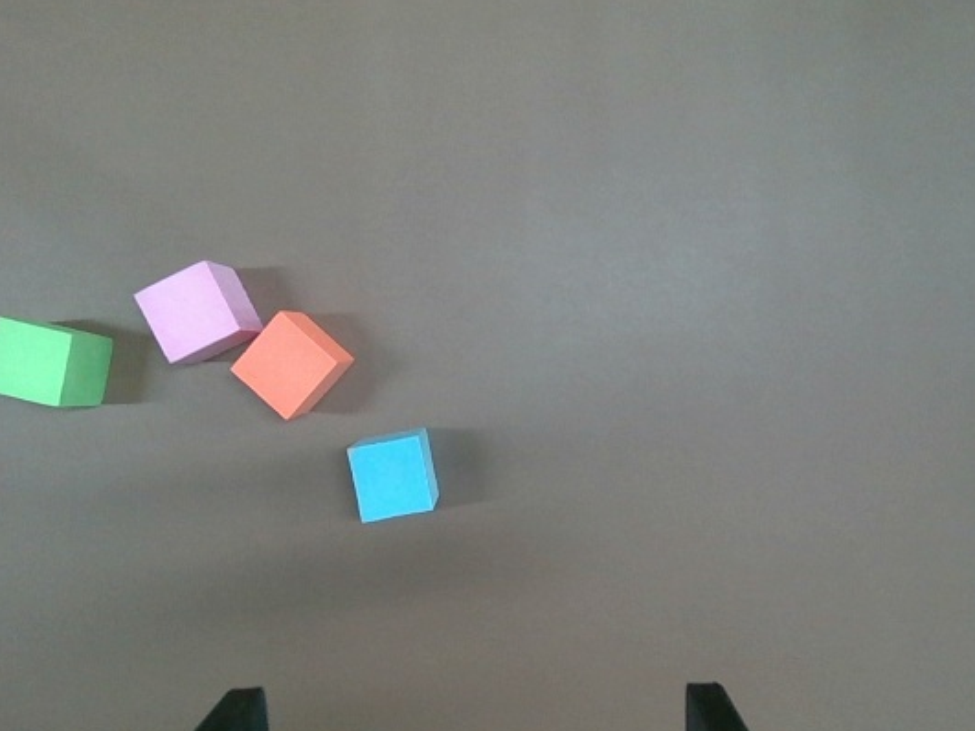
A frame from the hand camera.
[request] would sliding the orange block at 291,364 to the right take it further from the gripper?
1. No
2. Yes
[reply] 1.
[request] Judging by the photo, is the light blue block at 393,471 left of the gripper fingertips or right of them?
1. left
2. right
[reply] 1.
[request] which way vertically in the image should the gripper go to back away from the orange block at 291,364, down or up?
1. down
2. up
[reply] 1.
